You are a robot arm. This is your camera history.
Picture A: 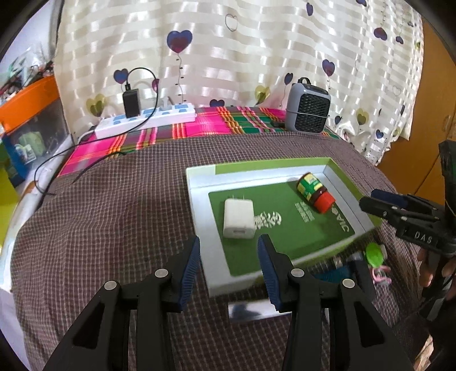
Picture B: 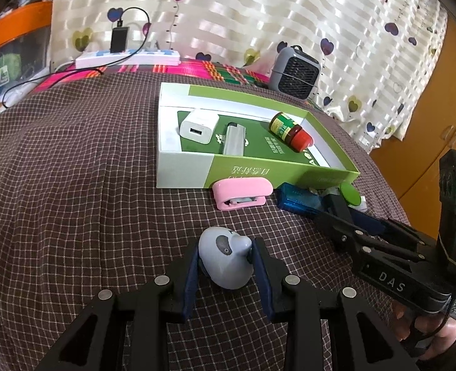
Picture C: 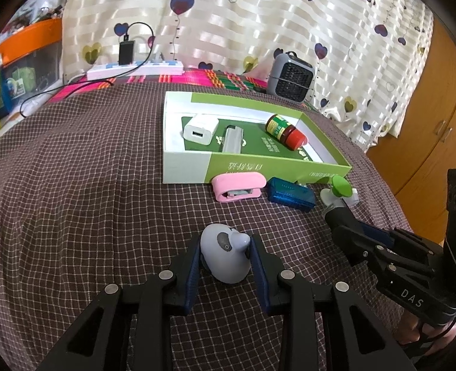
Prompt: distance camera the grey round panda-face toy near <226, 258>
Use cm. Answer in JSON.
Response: {"result_cm": 10.5}

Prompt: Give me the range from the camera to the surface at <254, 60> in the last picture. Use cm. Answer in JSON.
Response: {"result_cm": 48.9}

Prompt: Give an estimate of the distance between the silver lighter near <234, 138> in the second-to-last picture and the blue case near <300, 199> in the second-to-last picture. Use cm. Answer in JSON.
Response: {"result_cm": 9.3}

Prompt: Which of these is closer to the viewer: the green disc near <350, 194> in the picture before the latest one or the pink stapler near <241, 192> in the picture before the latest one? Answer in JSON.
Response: {"result": "pink stapler"}

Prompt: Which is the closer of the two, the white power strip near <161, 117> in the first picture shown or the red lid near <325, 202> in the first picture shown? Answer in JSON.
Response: {"result": "red lid"}

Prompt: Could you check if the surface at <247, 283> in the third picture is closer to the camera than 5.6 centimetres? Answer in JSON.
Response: {"result": false}

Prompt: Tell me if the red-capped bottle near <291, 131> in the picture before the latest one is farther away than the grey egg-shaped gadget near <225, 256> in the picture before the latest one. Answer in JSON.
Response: {"result": true}

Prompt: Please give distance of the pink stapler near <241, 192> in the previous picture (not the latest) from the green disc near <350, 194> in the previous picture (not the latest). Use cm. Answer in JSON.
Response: {"result_cm": 13.2}

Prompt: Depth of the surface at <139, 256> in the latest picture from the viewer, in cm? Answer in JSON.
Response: {"result_cm": 11.0}

